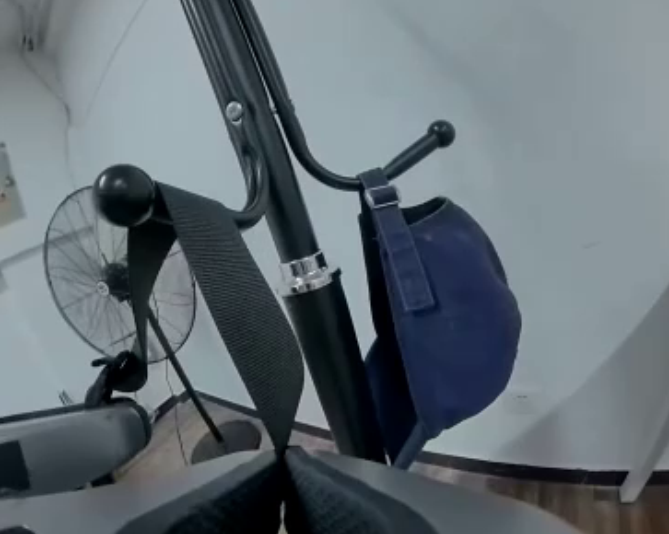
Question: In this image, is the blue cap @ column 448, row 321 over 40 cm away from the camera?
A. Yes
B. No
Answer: B. No

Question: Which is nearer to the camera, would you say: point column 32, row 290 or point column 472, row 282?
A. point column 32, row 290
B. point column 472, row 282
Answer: B. point column 472, row 282

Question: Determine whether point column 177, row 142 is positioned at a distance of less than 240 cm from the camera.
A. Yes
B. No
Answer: A. Yes

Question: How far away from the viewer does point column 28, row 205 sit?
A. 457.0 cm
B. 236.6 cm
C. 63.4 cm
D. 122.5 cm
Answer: D. 122.5 cm

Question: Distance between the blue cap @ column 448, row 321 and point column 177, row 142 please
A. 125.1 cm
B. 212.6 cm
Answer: A. 125.1 cm

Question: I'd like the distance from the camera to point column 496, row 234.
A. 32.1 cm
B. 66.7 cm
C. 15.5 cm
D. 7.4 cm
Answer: B. 66.7 cm

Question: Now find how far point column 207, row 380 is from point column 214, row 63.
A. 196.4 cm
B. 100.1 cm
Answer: A. 196.4 cm

